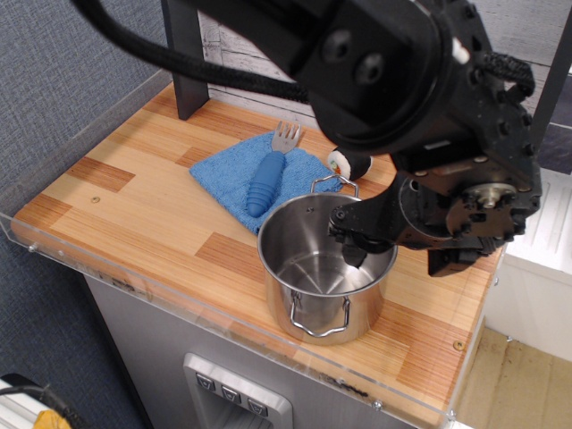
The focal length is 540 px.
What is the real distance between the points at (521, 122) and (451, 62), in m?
0.070
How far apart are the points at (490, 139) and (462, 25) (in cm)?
3.7
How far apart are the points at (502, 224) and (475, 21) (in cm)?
9.2
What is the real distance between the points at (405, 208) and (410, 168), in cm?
8.0
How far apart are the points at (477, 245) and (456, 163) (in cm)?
14.5
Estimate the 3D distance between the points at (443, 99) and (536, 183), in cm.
12.0
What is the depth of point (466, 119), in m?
0.169
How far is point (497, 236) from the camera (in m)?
0.253
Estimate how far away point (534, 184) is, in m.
0.208
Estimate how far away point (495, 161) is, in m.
0.181
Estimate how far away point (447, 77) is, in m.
0.144
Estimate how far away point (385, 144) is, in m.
0.153
